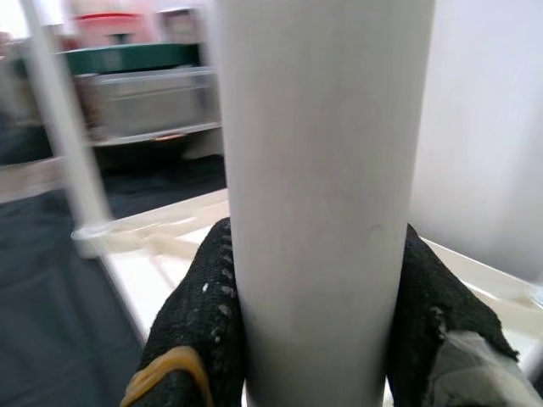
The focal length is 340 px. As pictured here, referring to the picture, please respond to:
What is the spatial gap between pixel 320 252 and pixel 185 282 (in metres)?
0.03

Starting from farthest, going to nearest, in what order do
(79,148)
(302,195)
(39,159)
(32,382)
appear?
(39,159), (79,148), (32,382), (302,195)

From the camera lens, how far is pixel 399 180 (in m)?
0.06

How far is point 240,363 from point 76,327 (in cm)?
31.3

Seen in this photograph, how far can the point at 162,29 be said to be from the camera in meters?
0.82

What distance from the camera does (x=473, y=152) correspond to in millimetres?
366

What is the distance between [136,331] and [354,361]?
290mm

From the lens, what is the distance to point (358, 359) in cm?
6.3

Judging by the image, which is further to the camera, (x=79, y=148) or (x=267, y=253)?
(x=79, y=148)

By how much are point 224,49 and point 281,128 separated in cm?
1.6

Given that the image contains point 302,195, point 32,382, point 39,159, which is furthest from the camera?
point 39,159

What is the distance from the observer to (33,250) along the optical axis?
16.97 inches

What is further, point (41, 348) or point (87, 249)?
point (87, 249)

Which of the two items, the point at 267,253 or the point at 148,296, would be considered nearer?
the point at 267,253

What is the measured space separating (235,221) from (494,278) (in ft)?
1.14

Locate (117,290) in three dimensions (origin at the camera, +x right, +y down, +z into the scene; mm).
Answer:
(-161, 94, 346)

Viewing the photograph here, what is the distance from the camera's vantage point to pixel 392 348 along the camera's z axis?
2.65 inches

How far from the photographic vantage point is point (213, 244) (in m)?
0.07

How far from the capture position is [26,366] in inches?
10.77

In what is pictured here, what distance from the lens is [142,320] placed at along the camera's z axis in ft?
0.91

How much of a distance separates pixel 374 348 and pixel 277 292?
0.02 meters

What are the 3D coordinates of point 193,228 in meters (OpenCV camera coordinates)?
(-0.098, 0.036, 0.415)

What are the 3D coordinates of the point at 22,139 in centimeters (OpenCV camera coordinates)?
(-59.1, -13.8, 79.1)
